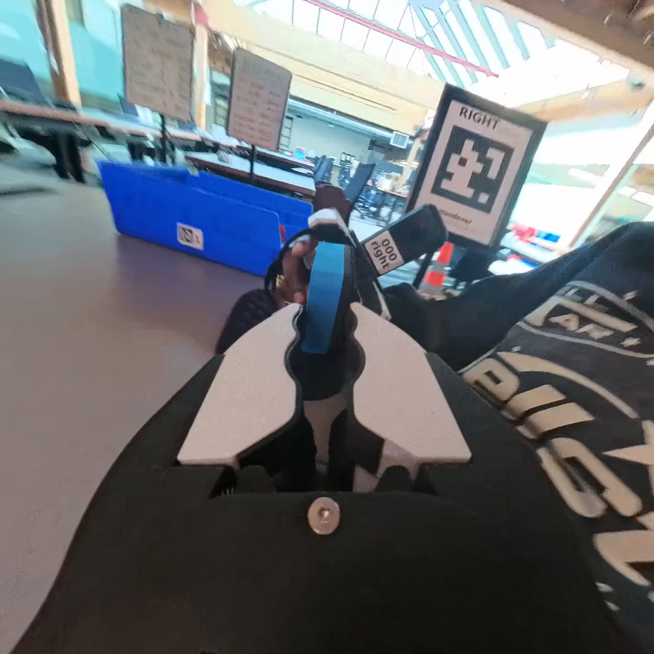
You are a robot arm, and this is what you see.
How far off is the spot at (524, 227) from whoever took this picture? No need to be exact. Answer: Its depth is about 451 centimeters.
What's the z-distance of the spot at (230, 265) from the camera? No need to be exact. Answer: About 44 centimeters from the camera.
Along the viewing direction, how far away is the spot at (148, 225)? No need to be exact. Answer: It's about 43 centimeters away.
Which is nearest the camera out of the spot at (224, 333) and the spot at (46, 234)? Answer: I'd say the spot at (224, 333).
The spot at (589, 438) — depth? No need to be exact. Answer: Around 21 centimeters.
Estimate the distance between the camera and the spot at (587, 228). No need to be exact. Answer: Estimated at 403 centimeters.
